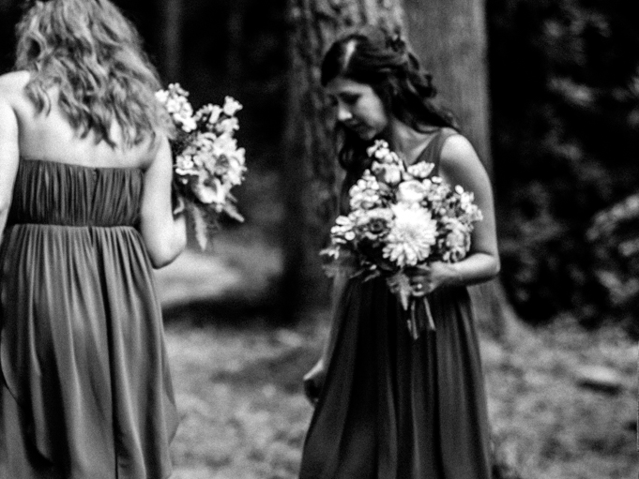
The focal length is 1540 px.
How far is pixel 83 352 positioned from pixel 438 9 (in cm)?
666

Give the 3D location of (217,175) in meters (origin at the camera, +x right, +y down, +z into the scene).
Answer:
(-0.38, -0.23, 5.66)

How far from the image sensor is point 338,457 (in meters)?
5.38

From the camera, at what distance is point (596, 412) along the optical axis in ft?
35.2

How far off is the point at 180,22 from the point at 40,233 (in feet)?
86.3

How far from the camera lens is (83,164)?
16.6 ft

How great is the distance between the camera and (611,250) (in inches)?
560

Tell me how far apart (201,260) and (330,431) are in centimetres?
1401

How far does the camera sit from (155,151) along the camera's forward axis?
17.2 ft

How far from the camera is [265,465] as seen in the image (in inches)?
383

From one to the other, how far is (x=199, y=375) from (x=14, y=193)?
26.1ft

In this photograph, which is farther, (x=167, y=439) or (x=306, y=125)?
(x=306, y=125)

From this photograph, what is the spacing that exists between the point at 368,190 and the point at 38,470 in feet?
4.72

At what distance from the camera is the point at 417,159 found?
17.9 feet

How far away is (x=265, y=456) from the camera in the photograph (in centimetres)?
990

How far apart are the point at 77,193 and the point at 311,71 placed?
2852 millimetres

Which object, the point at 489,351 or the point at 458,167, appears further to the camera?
the point at 489,351

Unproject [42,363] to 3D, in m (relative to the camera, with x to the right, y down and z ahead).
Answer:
(-0.90, 0.40, 4.95)

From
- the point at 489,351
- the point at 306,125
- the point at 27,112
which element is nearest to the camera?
the point at 27,112

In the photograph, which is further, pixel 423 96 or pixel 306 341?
pixel 306 341

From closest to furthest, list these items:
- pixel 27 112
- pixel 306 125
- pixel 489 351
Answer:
pixel 27 112 < pixel 306 125 < pixel 489 351

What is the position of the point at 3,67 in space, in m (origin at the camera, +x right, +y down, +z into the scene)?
(-5.96, -3.25, 28.73)

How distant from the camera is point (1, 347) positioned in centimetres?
495
